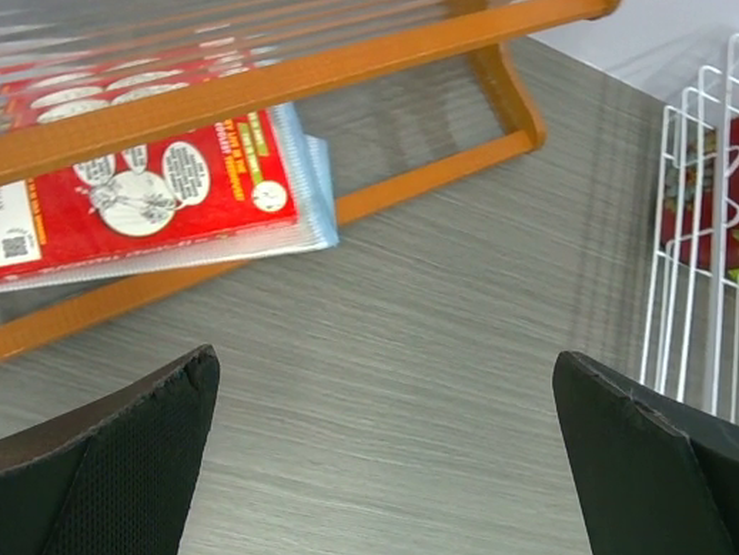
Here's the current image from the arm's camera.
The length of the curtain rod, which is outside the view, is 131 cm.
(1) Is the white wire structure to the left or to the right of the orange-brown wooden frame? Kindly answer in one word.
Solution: Right
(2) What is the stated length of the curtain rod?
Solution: 131 cm
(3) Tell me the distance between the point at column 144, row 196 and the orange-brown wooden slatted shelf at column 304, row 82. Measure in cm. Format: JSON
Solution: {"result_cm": 14.7}
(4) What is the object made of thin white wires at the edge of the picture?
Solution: It is a white wire rack or basket.
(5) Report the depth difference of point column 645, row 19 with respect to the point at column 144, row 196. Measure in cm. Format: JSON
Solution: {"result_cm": 12.9}
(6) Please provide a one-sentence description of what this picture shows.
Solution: A view between two dark gripper fingers shows a grey wood-grain surface with an orange-brown wooden rack holding a red printed item at the upper left and a white wire rack at the right.
